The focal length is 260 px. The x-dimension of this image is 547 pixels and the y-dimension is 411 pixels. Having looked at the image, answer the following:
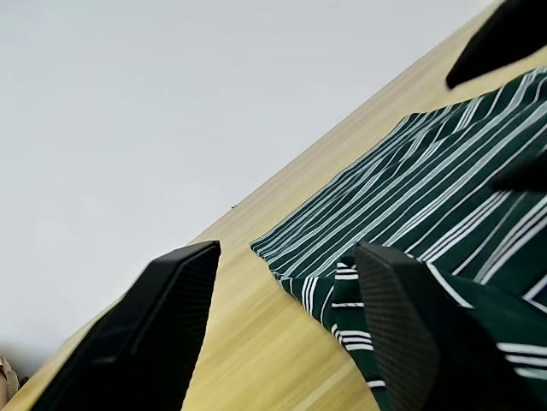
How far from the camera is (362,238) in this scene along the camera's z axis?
0.809 feet

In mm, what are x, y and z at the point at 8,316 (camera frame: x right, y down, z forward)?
(-715, 248, 672)

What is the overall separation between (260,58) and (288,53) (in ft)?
0.227

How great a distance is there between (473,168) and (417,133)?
0.159m

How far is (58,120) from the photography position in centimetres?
58.5

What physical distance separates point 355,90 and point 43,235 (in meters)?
0.876

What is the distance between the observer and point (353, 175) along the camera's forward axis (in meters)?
0.378

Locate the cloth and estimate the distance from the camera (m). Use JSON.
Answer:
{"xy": [444, 215], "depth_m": 0.189}

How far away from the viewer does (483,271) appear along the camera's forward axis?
13.1cm

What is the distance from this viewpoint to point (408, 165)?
0.990 ft

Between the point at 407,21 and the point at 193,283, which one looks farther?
the point at 407,21

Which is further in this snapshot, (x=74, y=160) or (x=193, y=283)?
(x=74, y=160)

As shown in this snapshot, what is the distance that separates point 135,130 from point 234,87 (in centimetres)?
25.8

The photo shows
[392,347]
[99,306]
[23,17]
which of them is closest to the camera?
[392,347]

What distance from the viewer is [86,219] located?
0.655 meters

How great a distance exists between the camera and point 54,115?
22.87 inches

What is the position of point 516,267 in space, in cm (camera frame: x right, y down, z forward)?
(11.1, 2.1, 11.9)

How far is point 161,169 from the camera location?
0.652 m
